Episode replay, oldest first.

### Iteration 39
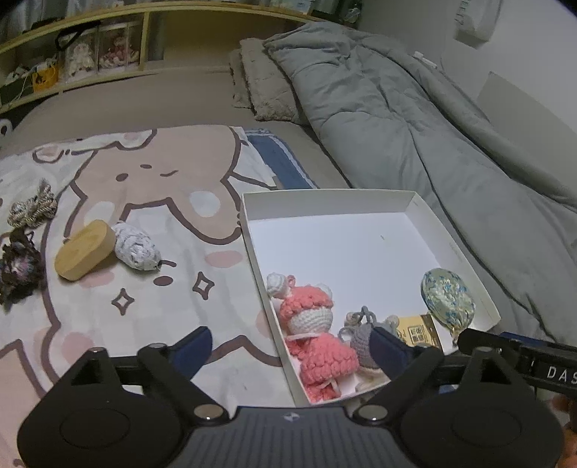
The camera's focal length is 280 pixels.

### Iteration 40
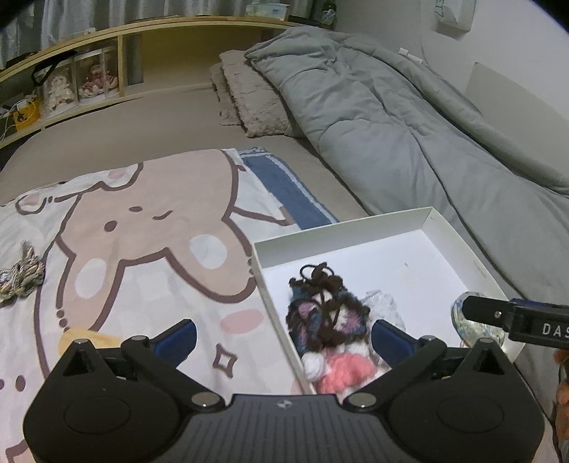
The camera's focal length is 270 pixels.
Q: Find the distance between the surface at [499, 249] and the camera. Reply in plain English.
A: About 30.9 cm from the camera.
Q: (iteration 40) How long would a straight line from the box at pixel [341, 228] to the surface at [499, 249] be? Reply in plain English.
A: About 26.0 cm.
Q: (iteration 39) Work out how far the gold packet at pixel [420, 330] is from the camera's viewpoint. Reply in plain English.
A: Roughly 29.1 cm.
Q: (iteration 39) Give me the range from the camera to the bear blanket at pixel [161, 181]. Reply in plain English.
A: Approximately 42.4 cm.
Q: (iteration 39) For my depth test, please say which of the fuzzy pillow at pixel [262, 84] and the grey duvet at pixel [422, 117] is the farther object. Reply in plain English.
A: It would be the fuzzy pillow.
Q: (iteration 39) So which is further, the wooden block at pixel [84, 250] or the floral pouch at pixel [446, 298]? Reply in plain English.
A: Looks like the floral pouch.
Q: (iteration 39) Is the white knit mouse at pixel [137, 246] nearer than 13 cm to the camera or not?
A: no
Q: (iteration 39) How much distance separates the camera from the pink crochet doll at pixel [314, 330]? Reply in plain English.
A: 25.5 cm.
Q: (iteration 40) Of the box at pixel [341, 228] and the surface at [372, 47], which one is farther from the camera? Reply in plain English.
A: The surface at [372, 47] is farther.
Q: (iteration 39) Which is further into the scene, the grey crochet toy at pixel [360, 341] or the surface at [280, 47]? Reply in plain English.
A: I think the surface at [280, 47].
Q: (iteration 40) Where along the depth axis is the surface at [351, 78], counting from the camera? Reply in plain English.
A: 56.2 cm or so.
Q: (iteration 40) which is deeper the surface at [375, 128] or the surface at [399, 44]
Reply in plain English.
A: That's the surface at [399, 44].
